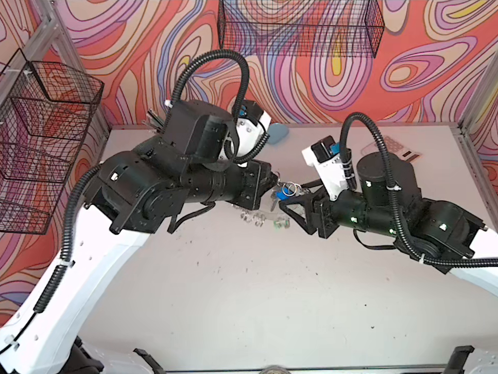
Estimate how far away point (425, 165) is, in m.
1.134
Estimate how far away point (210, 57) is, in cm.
41.2
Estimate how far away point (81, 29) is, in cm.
100.9
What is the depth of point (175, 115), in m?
0.422
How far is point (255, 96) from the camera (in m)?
1.198
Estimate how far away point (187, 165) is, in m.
0.423
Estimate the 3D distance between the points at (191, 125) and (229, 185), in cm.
11.9
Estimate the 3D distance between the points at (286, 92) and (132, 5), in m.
0.497
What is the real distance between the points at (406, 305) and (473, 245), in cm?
47.2
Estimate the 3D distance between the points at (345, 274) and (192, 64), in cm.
68.8
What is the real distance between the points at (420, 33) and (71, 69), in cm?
89.7
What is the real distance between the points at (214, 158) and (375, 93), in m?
0.869
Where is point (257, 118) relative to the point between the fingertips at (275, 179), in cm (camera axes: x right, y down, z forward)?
-2.7, -9.1, -6.9
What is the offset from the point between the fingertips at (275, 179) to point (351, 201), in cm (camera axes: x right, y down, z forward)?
11.4, 3.0, -4.8
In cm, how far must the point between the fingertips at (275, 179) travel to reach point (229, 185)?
13.0
